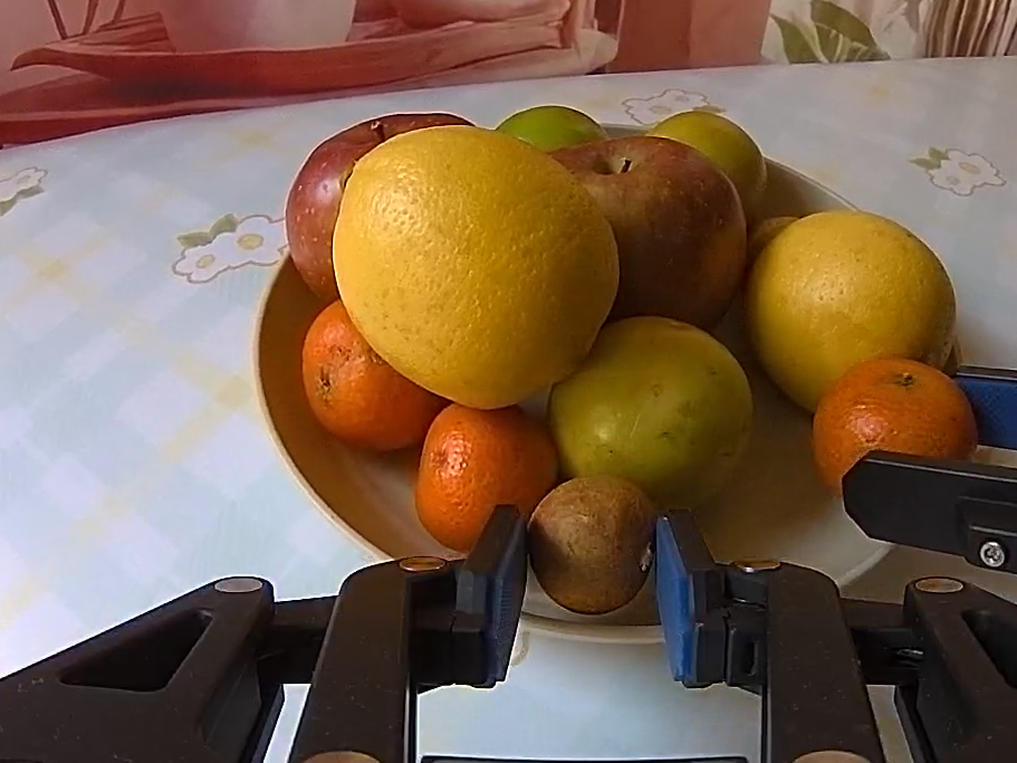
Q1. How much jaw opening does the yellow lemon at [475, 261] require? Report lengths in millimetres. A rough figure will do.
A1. about 57 mm

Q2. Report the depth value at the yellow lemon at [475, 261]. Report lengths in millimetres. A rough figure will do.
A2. about 150 mm

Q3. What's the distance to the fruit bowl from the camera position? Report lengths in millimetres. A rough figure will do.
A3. about 187 mm

